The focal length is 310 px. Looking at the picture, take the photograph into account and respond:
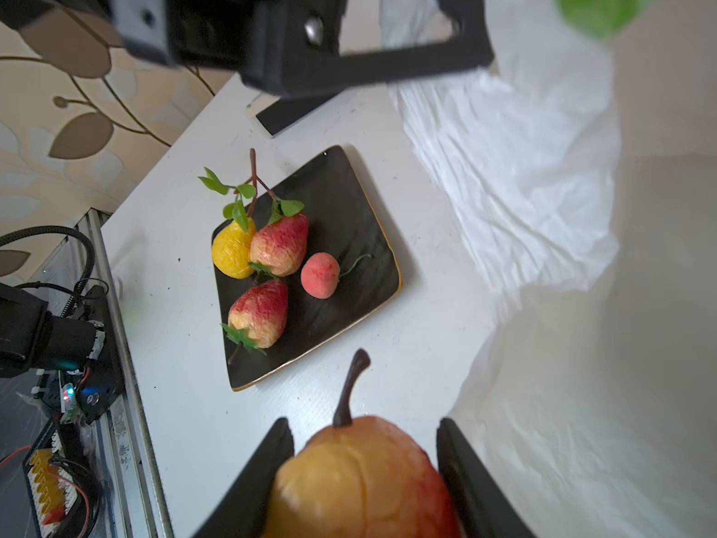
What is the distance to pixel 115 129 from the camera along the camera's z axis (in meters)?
0.577

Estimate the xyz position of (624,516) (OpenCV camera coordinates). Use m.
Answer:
(0.157, 0.137, 0.181)

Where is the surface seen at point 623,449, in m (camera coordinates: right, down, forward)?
(0.165, 0.105, 0.190)

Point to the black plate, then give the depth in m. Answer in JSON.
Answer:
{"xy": [344, 184], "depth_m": 0.341}

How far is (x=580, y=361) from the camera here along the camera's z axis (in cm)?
21.3

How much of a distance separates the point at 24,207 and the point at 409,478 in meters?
0.805

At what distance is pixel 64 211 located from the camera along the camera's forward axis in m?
0.606

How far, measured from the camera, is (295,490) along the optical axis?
7.2 centimetres

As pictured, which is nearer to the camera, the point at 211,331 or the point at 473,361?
the point at 473,361

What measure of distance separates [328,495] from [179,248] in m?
0.478

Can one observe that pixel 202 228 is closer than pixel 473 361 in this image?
No

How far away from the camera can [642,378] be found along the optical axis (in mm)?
196

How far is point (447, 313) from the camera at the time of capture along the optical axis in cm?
26.3

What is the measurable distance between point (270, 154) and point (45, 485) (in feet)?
1.497

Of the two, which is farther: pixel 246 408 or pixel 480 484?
pixel 246 408

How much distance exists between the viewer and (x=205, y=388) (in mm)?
353

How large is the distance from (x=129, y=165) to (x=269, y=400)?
579mm

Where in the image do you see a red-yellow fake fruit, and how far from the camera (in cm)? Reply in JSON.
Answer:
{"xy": [359, 483], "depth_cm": 7.0}

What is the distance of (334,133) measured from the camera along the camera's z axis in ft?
1.308
